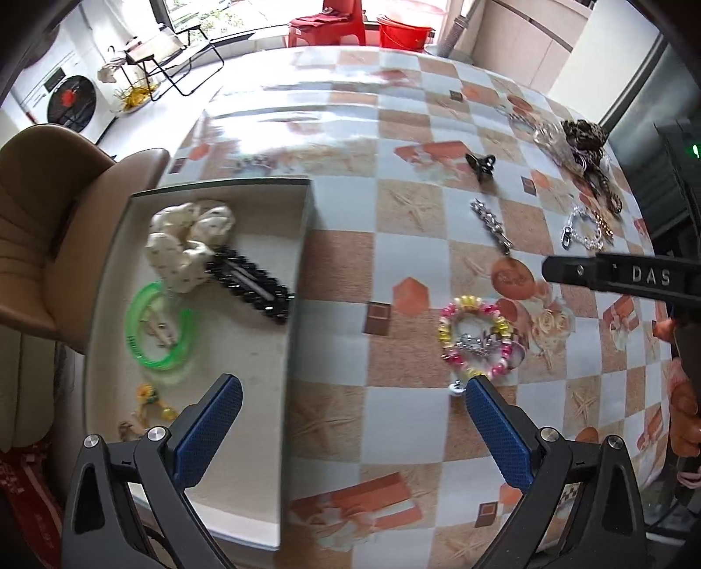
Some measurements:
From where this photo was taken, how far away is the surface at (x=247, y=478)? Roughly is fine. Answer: About 17 centimeters.
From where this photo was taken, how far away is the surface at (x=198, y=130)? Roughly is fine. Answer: About 27 centimeters.
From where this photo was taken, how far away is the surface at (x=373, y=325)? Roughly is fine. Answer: About 21 centimeters.
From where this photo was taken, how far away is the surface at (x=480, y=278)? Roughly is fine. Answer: About 22 centimeters.
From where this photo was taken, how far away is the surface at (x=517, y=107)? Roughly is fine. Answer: About 30 centimeters.
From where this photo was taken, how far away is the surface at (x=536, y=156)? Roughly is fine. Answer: About 27 centimeters.
